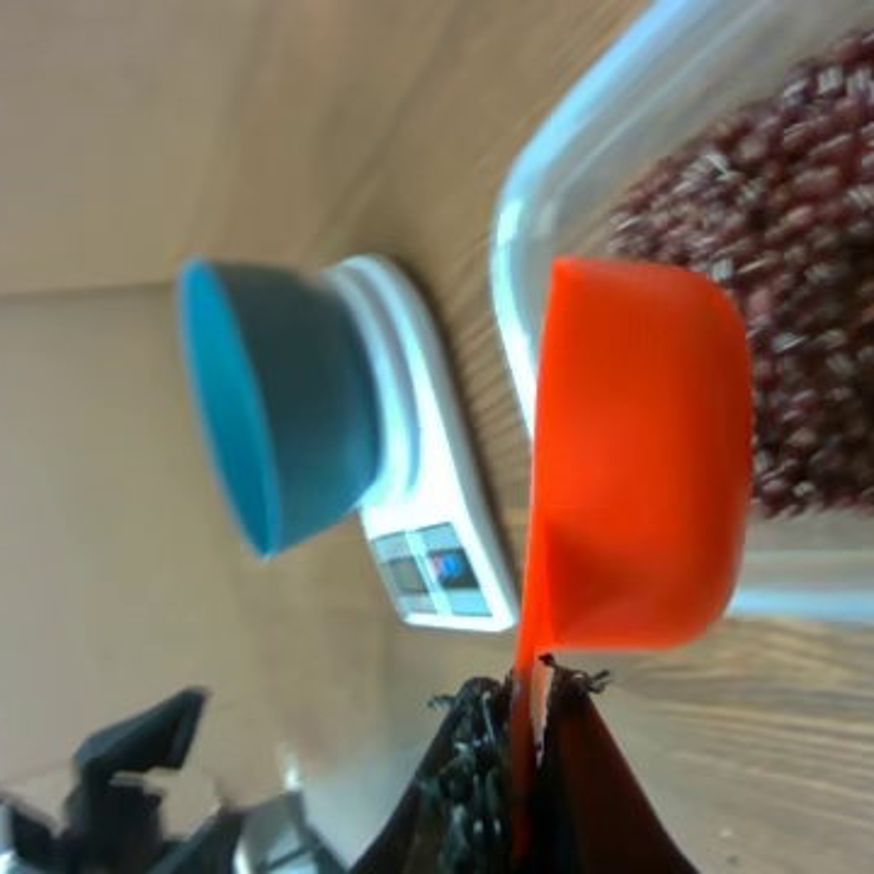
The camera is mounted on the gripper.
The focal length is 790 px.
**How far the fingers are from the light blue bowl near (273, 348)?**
About 30.8 cm.

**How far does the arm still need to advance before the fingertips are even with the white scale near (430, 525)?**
About 30.3 cm.

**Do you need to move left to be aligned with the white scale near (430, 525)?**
Yes.

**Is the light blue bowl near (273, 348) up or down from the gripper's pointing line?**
Down.

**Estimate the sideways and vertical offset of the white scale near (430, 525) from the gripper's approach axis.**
Left: 6.5 cm; down: 15.6 cm.

